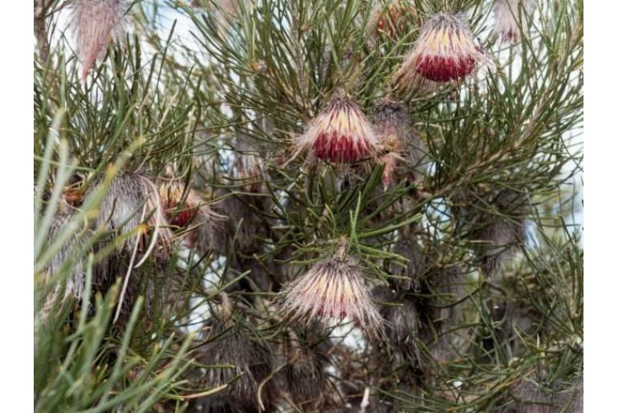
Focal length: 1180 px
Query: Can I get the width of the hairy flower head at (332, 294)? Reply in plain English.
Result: Width-wise, the hairy flower head at (332, 294) comes in at 46 mm.
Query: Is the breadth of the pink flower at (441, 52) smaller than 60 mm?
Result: yes
